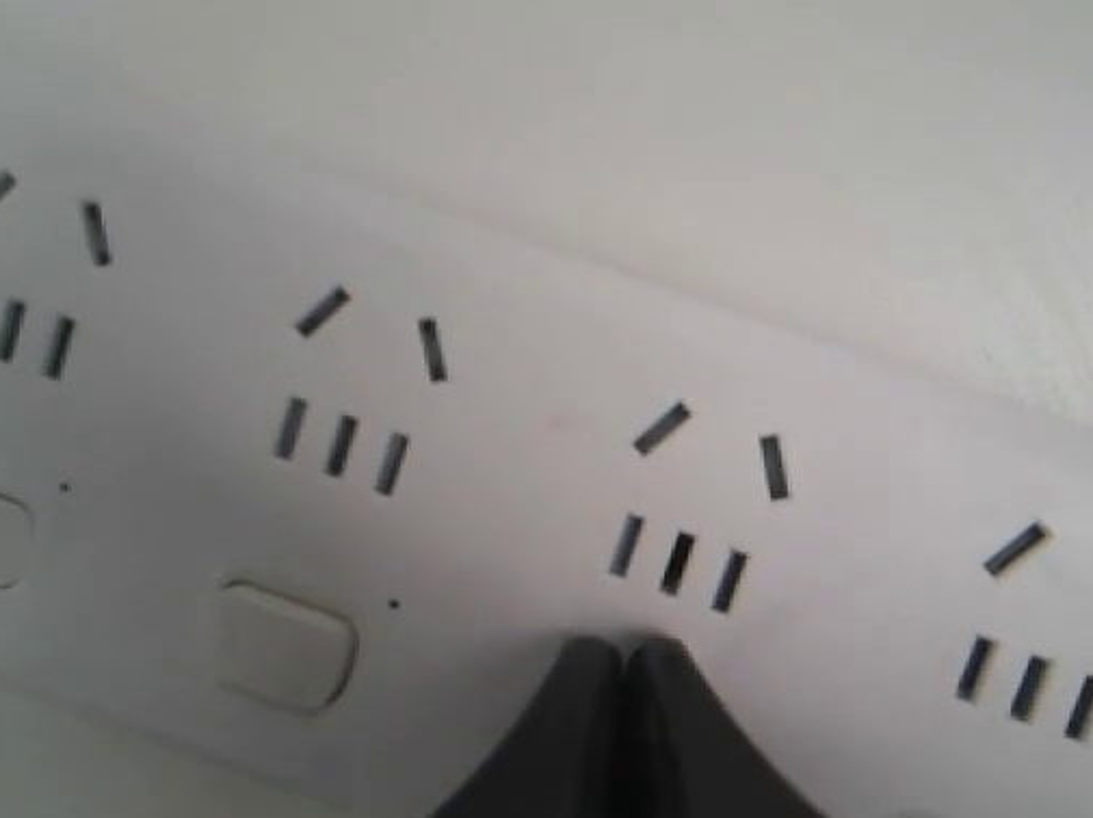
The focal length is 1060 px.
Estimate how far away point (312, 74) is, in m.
0.127
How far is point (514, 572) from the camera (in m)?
0.127
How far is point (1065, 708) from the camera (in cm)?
12.2
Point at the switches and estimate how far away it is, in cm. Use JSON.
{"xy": [282, 641], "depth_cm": 13.1}
